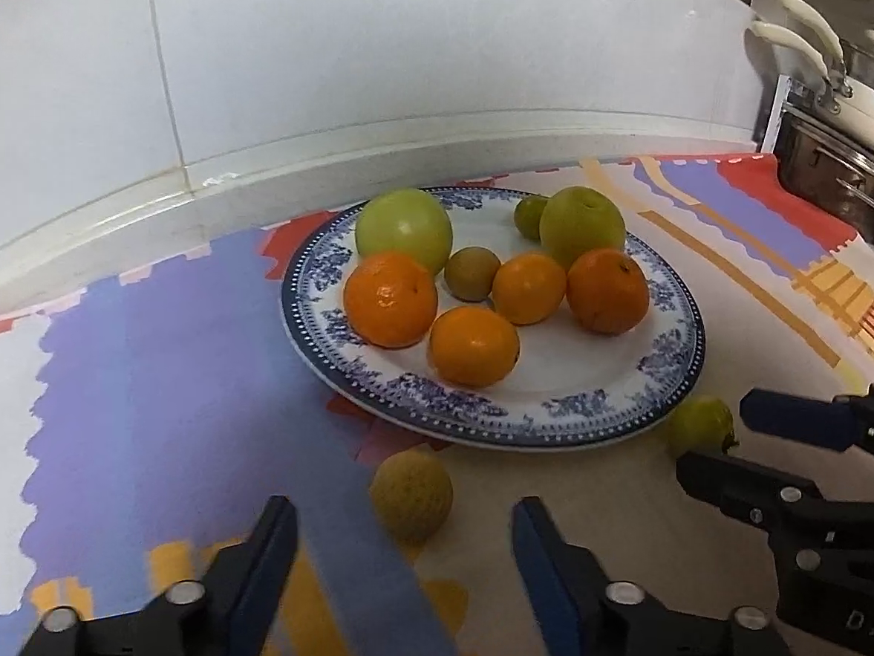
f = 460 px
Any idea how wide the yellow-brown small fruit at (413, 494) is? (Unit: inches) Something like 1.0 inches.
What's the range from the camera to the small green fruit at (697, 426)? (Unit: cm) Looks like 14.4 centimetres.
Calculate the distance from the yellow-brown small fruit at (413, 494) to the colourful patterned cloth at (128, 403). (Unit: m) Estimated: 0.143 metres.
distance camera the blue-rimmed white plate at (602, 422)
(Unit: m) Around 0.159 metres.
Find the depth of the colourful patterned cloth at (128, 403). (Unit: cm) The depth is 18.5 centimetres.
